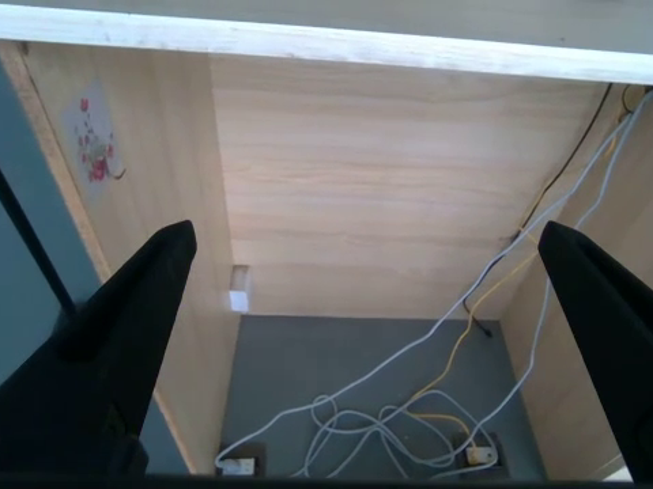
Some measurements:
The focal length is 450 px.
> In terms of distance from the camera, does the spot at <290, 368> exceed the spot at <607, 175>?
yes
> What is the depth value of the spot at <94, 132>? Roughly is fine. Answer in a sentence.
The image puts the spot at <94, 132> at a depth of 34 centimetres.
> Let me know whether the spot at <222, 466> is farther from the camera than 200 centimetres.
no
